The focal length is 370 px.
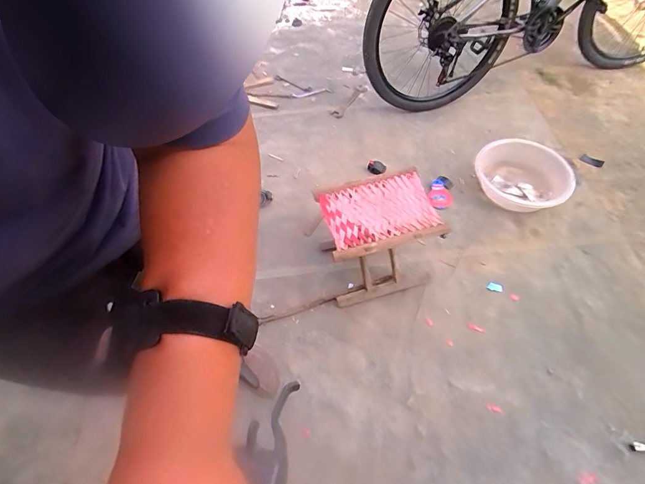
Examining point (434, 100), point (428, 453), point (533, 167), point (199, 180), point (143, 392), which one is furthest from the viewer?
point (434, 100)

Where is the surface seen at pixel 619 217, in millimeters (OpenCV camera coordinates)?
(1057, -87, 1252)

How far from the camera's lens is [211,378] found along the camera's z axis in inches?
8.97

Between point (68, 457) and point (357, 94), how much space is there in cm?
165.7

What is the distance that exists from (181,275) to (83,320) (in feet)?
1.39

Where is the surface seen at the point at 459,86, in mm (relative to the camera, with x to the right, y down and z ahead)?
(584, -658, 1525)

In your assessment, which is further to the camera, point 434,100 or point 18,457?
point 434,100

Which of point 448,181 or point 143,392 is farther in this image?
point 448,181

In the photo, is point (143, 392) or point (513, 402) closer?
point (143, 392)

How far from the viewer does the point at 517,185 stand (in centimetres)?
131.3

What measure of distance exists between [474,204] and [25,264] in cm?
130.0

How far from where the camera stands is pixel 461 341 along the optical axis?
3.469ft

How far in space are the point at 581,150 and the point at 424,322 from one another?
1003 mm

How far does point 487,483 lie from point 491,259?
0.64m

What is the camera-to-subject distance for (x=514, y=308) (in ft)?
3.58

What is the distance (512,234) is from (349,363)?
0.72m

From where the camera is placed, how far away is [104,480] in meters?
0.91

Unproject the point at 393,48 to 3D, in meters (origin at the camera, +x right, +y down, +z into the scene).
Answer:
(0.318, -0.852, 1.602)

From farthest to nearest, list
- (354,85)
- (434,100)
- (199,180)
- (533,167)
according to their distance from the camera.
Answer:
1. (354,85)
2. (434,100)
3. (533,167)
4. (199,180)

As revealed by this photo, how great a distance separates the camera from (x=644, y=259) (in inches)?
45.23

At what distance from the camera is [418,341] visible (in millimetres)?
1067

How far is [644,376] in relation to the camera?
957mm

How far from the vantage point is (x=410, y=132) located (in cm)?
151.1
